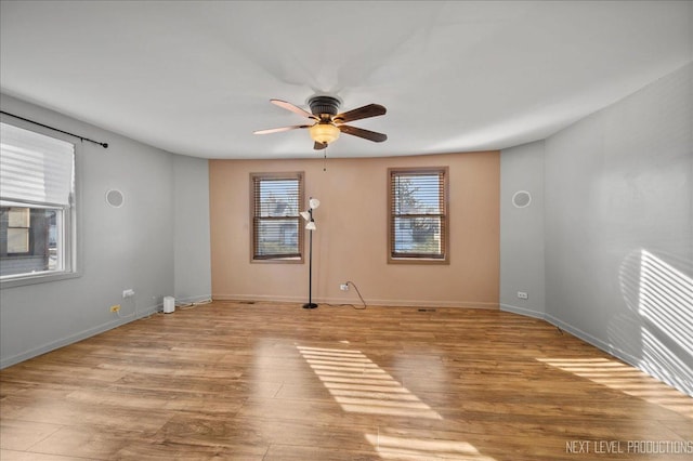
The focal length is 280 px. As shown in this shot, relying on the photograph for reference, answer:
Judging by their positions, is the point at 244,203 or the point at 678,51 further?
the point at 244,203

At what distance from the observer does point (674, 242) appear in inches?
91.8

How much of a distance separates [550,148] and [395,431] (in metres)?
4.04

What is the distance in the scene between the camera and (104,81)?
2391mm

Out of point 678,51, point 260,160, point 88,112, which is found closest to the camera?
point 678,51

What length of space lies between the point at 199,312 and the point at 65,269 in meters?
1.74

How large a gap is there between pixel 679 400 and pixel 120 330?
5691mm

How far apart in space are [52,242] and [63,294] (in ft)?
1.96

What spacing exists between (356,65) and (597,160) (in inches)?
114

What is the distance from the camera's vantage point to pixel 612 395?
7.32 ft

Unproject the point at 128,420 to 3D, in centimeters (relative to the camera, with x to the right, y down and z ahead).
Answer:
(-150, 131, 196)

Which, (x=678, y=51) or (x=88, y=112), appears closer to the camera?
(x=678, y=51)

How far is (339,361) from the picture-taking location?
2830mm

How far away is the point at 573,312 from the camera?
3.52 m

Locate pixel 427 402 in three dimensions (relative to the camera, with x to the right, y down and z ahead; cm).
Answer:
(61, 131, 216)

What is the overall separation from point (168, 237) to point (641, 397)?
6060 millimetres

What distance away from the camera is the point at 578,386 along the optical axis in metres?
2.35

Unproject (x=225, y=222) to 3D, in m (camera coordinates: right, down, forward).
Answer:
(-2.17, -0.15, 5.11)

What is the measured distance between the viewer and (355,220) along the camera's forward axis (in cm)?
495

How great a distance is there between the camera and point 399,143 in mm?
4086

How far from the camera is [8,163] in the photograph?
9.02 ft

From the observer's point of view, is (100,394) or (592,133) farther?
(592,133)

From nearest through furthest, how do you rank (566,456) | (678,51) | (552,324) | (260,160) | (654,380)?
(566,456) → (678,51) → (654,380) → (552,324) → (260,160)
